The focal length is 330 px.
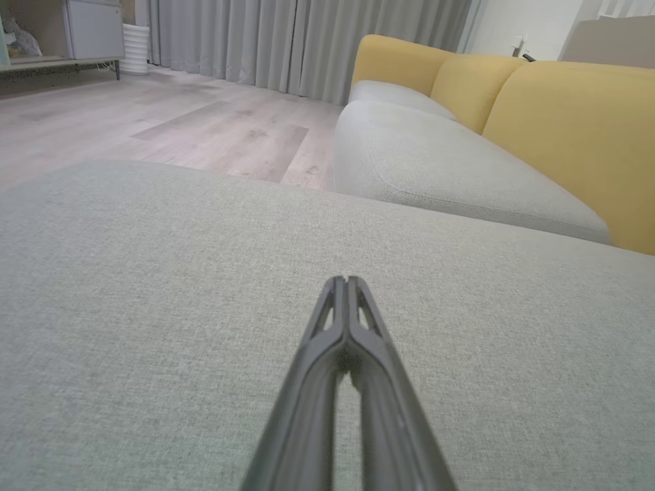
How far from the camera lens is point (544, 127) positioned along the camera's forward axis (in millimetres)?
1060

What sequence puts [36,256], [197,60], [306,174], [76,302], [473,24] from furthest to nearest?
[197,60]
[473,24]
[306,174]
[36,256]
[76,302]

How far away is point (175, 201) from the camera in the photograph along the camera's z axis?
334 mm

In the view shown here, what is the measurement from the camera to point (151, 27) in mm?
3239

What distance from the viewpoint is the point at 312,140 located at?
6.764 ft

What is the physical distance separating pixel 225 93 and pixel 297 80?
2.908ft

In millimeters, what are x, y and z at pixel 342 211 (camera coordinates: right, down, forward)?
(17, -39, 377)

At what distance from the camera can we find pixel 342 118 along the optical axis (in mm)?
1402

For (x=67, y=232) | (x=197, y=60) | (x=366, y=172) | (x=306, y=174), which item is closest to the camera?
(x=67, y=232)

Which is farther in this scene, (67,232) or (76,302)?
(67,232)

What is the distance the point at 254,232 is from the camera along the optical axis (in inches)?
11.69

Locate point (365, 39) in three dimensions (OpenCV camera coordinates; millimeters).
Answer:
(294, -1600, 2607)

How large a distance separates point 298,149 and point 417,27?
2.22m

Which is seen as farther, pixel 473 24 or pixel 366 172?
pixel 473 24

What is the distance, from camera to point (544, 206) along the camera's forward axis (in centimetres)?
65.4

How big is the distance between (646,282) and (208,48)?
12.629 feet

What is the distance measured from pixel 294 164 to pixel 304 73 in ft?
7.17

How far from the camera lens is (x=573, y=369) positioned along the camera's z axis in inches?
8.39

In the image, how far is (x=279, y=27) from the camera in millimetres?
3185

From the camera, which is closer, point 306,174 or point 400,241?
point 400,241

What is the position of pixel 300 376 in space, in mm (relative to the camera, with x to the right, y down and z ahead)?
(-6, 27, 67)

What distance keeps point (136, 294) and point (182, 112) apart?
212.7 cm

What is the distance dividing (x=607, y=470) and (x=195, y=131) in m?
1.96
